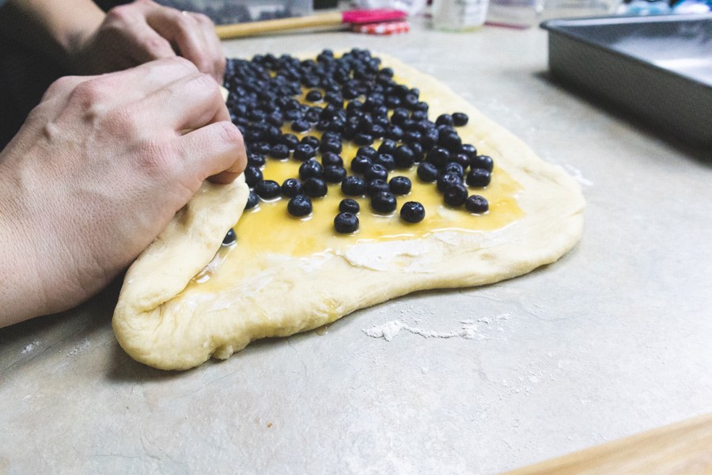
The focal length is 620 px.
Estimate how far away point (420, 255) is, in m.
0.312
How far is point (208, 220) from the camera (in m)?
0.303
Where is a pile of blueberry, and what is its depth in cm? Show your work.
Pixel: (355, 120)
Opposite edges: (225, 85), (488, 182)
Size in pixels = √((488 − 225)² + (182 − 85)²) = 280 px
True size ≈ 18.0 cm
Distance = focal length × true size ÷ size in pixels = 620 × 18.0 ÷ 280 = 39.9 cm
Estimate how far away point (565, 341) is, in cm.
28.7
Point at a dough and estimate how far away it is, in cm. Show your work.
Pixel: (331, 273)
Opposite edges: (113, 321), (578, 188)
Size in pixels = √((578 − 113)² + (321 − 188)²) = 484 px
True size ≈ 23.7 cm
Distance = focal length × true size ÷ size in pixels = 620 × 23.7 ÷ 484 = 30.4 cm
